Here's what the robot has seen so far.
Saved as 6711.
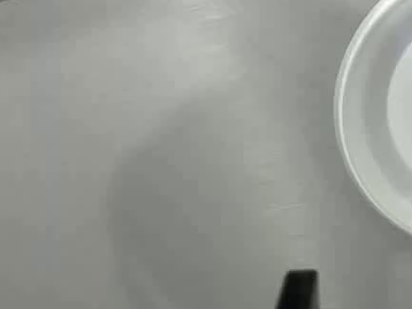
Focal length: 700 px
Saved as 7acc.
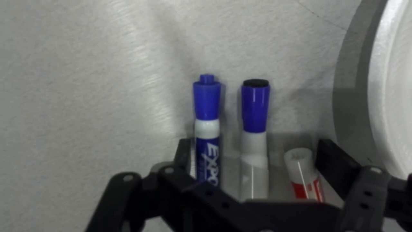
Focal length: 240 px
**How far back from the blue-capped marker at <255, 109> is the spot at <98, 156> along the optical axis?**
Around 3.4 centimeters deeper.

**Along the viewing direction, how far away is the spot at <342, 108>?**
I'd say 16.0 centimeters.

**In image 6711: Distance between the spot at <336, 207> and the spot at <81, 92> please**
Approximately 21.1 centimeters.

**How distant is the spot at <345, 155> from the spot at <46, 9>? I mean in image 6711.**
Somewhere around 23.4 centimeters.

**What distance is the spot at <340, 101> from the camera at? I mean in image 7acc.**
15.8 centimeters or so.

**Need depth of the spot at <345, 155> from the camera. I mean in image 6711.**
49.7 centimeters or so.

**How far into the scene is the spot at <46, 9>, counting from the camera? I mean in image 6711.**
Around 54.1 centimeters.

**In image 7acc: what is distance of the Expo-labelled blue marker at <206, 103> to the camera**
About 14.8 centimeters.

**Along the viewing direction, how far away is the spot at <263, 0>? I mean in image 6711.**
I'd estimate 49.0 centimeters.

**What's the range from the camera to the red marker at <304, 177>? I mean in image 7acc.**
It's 15.2 centimeters away.

